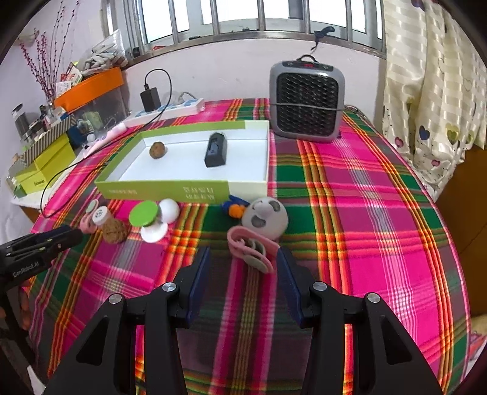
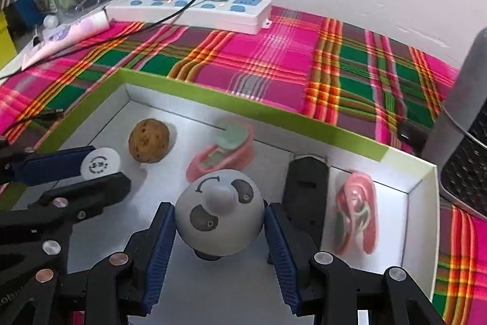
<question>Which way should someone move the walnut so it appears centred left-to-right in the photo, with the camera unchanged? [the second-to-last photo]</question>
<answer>right</answer>
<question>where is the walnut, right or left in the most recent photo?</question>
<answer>left</answer>
